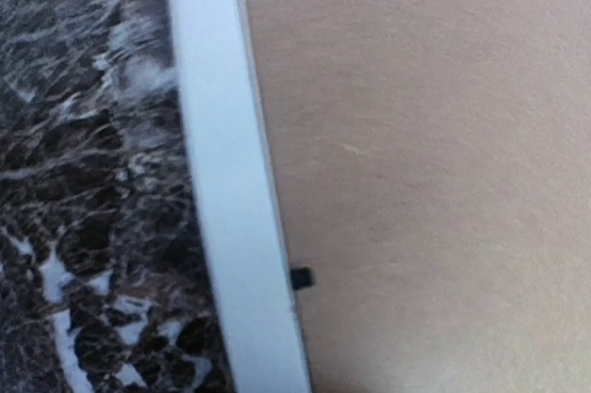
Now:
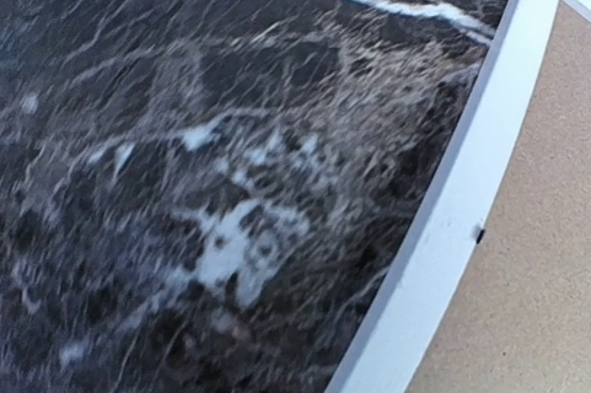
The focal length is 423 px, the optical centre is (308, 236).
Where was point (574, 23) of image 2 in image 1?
out of view
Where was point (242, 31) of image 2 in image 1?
out of view
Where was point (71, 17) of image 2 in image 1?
out of view
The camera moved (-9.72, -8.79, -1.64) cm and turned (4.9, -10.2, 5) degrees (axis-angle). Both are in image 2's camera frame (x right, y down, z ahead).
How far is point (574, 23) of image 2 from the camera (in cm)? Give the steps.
Same point in image 1: out of view, so can't triangulate
Depth: about 13.4 cm
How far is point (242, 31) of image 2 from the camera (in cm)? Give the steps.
Same point in image 1: out of view, so can't triangulate
Depth: about 12.2 cm
